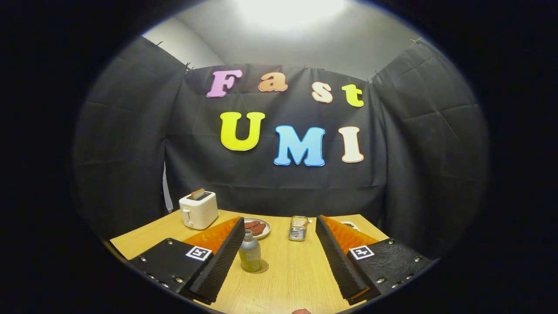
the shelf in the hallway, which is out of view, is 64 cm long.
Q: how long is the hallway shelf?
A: 64 cm
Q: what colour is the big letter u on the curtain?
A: it's a bright yellow-green.
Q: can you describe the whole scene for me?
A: a gripper with two jaws reaches over a light wooden table that has a toaster, a small bottle and a few other items on it. behind the table hangs a black curtain with colourful letters spelling out "fast umi".
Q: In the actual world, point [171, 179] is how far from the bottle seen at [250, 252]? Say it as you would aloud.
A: One thousand one hundred fifty-one millimetres.
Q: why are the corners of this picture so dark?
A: it looks like a fisheye shot, so the round view leaves the corners black.
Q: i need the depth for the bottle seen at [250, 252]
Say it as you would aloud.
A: Two hundred fifty-five millimetres.
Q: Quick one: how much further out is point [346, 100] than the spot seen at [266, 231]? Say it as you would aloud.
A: Three hundred fifty-nine millimetres.
